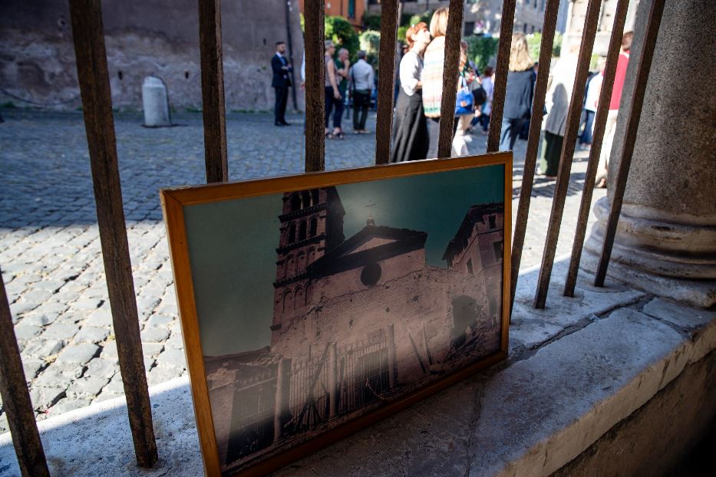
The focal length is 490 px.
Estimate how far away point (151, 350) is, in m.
2.641
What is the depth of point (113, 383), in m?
2.305
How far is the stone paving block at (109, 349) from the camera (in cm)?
258.0
